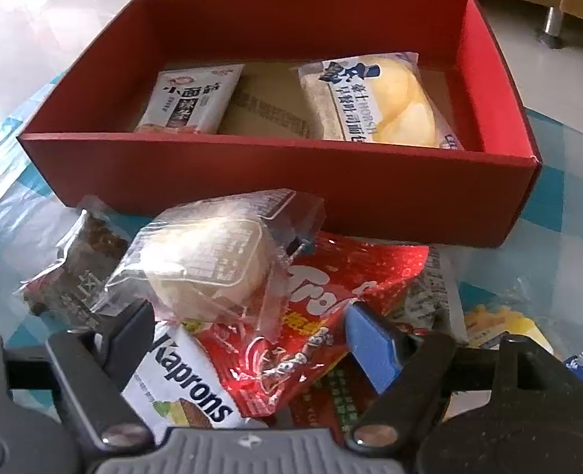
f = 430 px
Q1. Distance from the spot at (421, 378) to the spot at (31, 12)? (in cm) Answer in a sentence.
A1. The actual distance between the spot at (31, 12) and the spot at (421, 378) is close to 174.7 cm.

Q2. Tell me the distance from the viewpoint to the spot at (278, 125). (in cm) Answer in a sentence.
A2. From the look of it, the spot at (278, 125) is 29.2 cm from the camera.

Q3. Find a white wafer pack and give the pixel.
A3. (187, 395)

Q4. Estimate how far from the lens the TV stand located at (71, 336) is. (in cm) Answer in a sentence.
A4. I can't see the TV stand here.

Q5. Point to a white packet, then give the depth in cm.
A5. (187, 96), 29.0 cm

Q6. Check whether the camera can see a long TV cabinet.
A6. Nope

